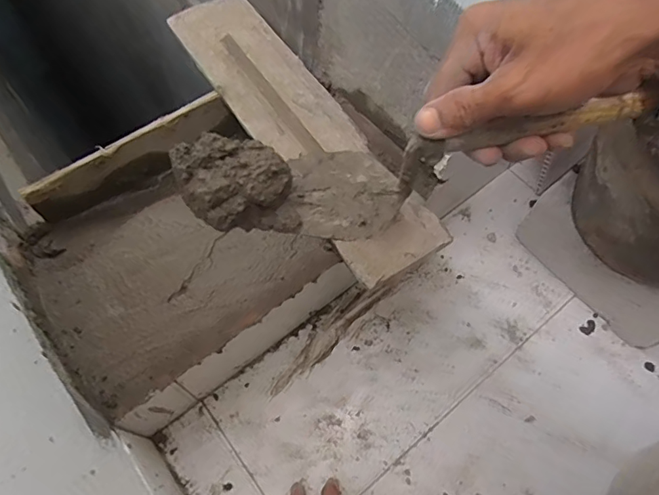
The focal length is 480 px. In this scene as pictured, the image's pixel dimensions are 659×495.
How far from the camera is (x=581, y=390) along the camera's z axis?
0.528 meters

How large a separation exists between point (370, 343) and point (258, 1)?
0.457 metres

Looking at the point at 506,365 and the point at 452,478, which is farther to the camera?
the point at 506,365

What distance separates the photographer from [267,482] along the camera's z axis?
1.601ft

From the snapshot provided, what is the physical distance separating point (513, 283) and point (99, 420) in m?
0.465

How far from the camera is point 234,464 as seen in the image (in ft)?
1.625

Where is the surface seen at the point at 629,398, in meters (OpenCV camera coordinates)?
(0.329, 0.165, 0.520)

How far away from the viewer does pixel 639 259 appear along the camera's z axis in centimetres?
43.2

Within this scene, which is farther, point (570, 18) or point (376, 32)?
point (376, 32)

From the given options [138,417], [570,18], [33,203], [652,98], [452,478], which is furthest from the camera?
[33,203]

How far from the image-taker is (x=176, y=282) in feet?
1.572

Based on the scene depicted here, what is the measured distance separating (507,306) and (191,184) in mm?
429

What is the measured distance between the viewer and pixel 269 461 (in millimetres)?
496

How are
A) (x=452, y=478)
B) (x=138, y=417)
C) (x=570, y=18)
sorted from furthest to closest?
(x=452, y=478), (x=138, y=417), (x=570, y=18)

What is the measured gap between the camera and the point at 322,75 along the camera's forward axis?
60.1 centimetres

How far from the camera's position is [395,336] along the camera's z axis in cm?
55.8

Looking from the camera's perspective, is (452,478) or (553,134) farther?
(452,478)

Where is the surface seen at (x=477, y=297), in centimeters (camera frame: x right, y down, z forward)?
(18.0, 6.1, 58.2)

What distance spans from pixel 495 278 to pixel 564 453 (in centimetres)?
20.4

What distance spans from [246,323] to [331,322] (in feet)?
0.438

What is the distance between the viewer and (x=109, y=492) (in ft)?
1.065

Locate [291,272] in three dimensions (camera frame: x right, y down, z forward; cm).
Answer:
(-3.7, 2.5, 47.9)

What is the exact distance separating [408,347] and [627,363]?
0.251 meters
